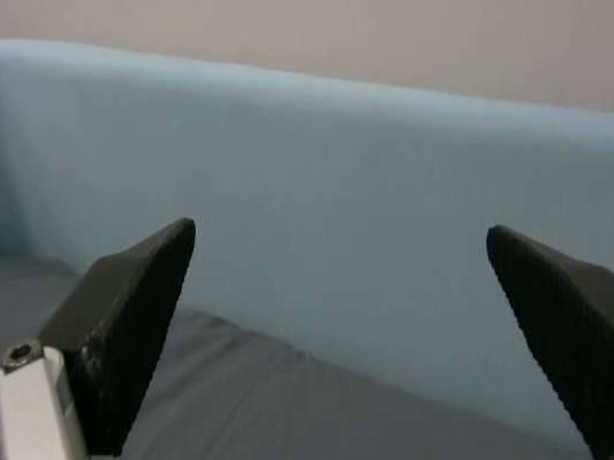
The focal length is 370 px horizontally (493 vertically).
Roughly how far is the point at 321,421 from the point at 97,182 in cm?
59.9

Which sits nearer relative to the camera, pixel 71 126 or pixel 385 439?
pixel 385 439

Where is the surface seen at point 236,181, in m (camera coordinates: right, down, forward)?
(-0.128, -0.067, 0.682)

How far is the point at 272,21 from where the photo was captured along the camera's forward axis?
73.0 cm

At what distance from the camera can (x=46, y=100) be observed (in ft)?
2.53

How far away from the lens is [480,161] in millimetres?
559

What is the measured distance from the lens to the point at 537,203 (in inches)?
21.56

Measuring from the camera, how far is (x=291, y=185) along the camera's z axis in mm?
653

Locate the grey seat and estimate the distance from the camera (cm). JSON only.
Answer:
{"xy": [290, 429], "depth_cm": 47.3}

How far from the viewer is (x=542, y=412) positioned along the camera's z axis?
1.966 ft

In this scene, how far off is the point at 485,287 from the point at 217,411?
433 mm

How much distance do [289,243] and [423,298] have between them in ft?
0.80

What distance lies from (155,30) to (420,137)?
59.7cm

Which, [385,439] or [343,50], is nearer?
[385,439]

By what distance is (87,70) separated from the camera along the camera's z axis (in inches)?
28.75

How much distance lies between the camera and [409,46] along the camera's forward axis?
2.208 feet

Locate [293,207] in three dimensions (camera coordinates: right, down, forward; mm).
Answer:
(-23, -30, 660)
